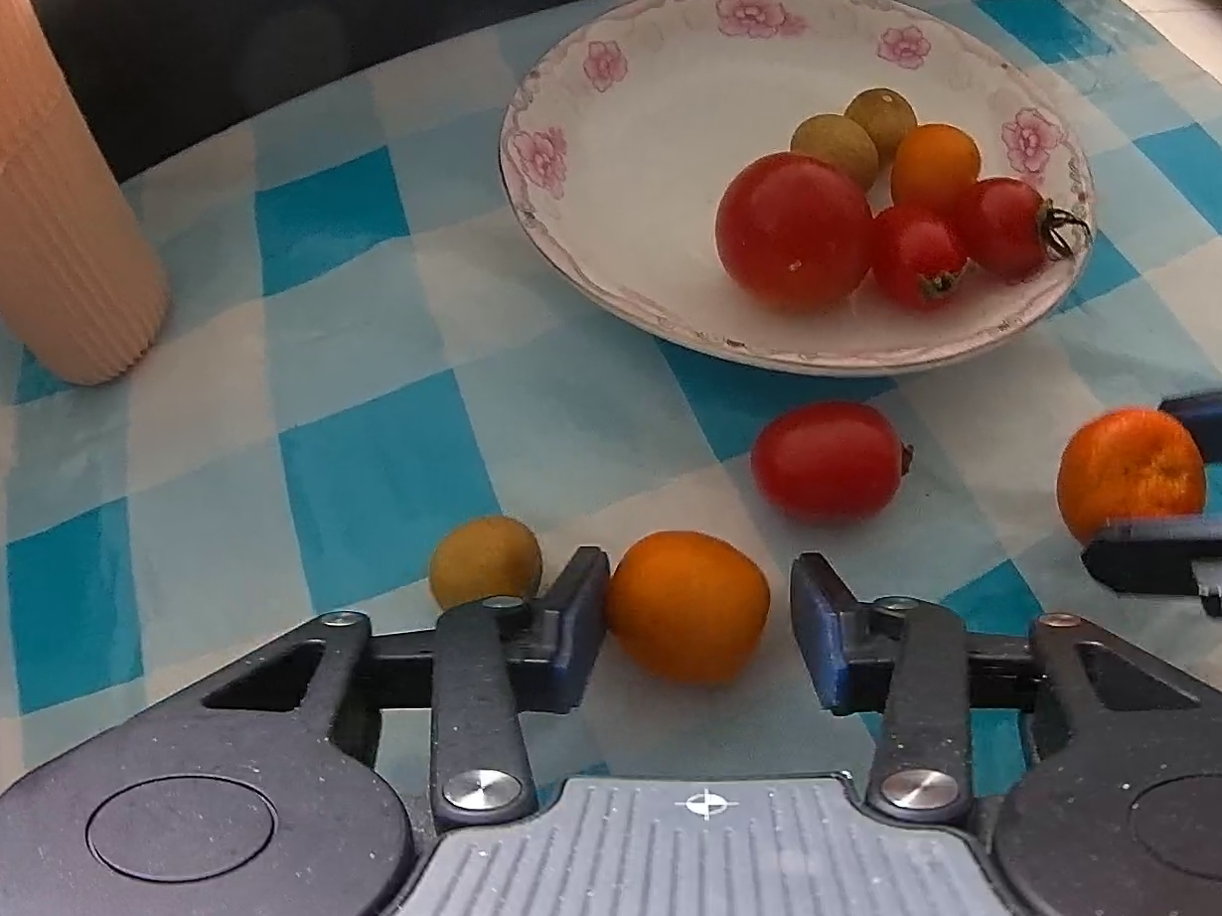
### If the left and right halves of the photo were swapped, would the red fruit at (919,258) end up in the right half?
no

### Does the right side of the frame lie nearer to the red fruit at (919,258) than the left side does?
yes

